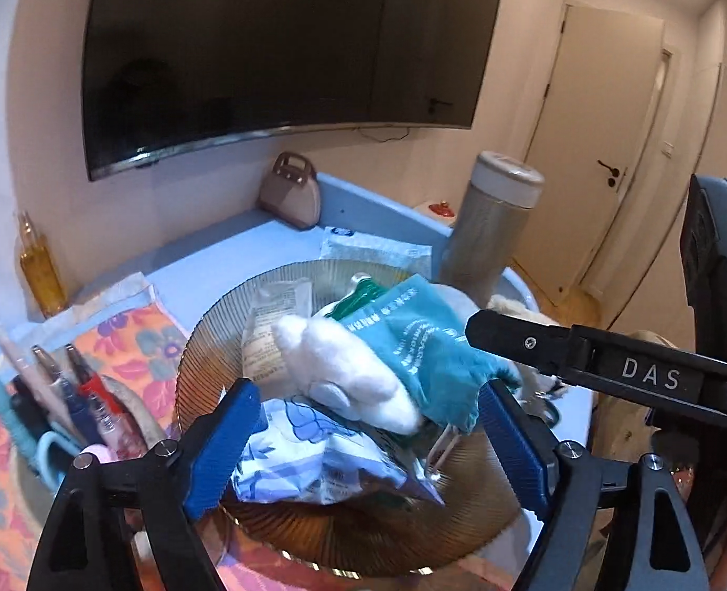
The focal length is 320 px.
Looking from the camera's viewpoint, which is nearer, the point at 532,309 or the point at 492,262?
the point at 492,262

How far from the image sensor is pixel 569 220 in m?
1.782

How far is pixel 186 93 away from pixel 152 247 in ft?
0.787

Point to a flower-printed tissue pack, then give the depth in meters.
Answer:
(312, 460), 0.139 meters

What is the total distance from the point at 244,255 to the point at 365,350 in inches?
12.12

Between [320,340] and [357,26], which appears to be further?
[357,26]

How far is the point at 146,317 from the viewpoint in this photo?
0.919 feet

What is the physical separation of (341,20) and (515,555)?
0.601m

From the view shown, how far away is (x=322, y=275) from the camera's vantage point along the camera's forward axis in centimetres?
31.6

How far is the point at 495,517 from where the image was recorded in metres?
0.152

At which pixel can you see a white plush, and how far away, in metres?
(349, 370), 0.154 metres

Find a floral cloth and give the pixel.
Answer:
[129,334]

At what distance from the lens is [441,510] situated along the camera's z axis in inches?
7.14

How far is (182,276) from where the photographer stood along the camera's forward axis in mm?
357

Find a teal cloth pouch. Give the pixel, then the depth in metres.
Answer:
[423, 344], 0.218 metres

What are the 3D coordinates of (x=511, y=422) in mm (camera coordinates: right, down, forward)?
(46, 39, 87)

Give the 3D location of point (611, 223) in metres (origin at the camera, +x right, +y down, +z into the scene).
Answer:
(1.724, -0.499, 1.714)

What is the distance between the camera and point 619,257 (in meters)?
1.721

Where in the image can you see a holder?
(27, 489)

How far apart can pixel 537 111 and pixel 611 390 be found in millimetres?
2306

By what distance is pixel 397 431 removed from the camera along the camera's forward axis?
0.174m

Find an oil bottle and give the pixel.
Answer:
[40, 265]

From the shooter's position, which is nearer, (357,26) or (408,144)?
(357,26)
